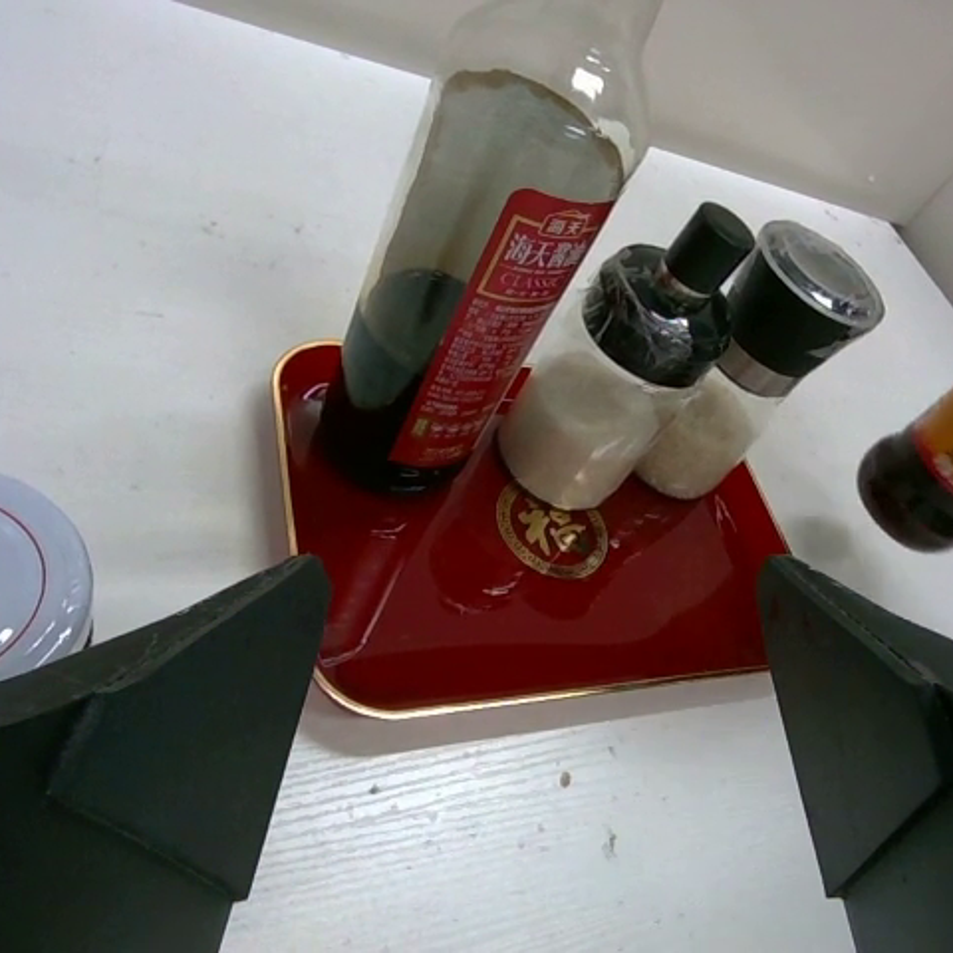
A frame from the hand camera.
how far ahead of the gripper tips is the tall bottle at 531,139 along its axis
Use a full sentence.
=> Depth-wise, along the approach, the tall bottle at 531,139 lies in front of the fingers by 11.9 cm.
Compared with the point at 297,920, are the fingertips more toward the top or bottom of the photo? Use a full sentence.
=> The fingertips are nearer the top of the photo than the point at 297,920.
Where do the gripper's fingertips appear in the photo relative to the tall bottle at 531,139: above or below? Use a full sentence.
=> The gripper's fingertips appear below the tall bottle at 531,139 in the photo.
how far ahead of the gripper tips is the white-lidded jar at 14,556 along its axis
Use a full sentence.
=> Depth-wise, along the approach, the white-lidded jar at 14,556 lies in front of the fingers by 0.5 cm.
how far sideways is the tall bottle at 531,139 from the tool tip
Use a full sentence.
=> The off-center distance of the tall bottle at 531,139 from the gripper centerline is 0.4 cm to the left.
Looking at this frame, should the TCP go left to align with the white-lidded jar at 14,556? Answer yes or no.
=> yes
